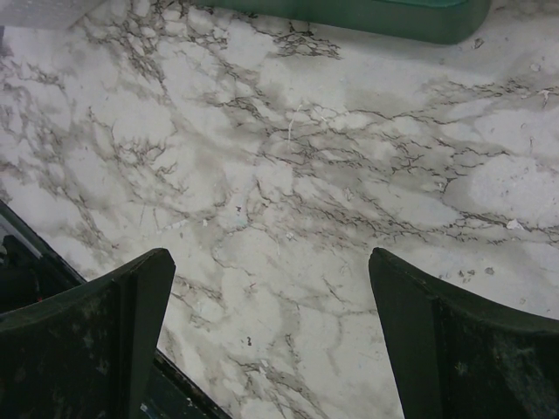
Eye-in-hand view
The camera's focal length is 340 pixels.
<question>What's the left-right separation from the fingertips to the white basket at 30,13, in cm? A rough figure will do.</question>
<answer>Just about 28 cm to the left.</answer>
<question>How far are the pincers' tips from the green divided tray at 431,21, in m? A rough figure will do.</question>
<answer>About 0.18 m straight-line.</answer>
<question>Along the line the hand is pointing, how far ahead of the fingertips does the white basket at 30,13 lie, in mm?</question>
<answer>342 mm ahead.</answer>
